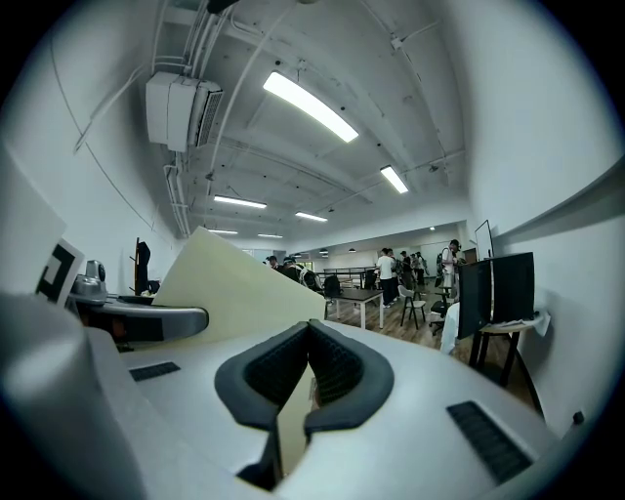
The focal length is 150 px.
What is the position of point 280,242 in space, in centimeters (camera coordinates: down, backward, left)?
(-15.8, -569.1, 112.0)

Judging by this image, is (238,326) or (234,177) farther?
(234,177)

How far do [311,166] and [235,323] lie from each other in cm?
331.9

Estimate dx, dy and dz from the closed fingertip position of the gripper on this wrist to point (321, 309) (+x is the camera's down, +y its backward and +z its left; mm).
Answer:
(62, -153, -30)

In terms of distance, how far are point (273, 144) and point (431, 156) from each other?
3.117 meters

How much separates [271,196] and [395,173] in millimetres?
3567

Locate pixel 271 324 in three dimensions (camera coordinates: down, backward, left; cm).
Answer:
(10.4, -18.1, 5.0)

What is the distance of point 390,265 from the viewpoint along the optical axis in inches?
156.40

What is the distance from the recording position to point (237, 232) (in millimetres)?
5424

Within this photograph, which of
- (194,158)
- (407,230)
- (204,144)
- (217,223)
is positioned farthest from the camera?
(217,223)

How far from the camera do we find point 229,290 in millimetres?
155

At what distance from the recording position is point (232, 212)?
17.340ft

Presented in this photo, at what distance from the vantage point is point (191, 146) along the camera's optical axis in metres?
2.082

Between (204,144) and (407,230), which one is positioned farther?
(407,230)

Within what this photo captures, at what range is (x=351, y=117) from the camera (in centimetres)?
178.7

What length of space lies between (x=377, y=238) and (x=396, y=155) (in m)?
2.871

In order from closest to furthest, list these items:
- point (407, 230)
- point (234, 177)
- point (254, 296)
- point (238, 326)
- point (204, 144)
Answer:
point (238, 326), point (254, 296), point (204, 144), point (234, 177), point (407, 230)

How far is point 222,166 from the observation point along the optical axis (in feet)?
9.393

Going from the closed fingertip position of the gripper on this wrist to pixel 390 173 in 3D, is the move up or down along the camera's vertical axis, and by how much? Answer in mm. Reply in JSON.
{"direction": "up", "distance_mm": 1358}

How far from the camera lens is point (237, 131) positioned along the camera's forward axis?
6.200 feet

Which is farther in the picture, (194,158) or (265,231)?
(265,231)

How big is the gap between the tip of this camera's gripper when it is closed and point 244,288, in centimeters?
9.6

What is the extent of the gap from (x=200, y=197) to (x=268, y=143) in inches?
130.78

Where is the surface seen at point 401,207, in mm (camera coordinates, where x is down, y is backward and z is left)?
(-1180, -3952, -2776)

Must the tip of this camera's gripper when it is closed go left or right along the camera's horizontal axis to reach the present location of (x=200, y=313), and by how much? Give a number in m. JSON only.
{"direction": "left", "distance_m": 0.099}

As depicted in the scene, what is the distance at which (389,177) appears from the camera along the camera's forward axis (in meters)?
2.394

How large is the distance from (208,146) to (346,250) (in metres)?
5.265
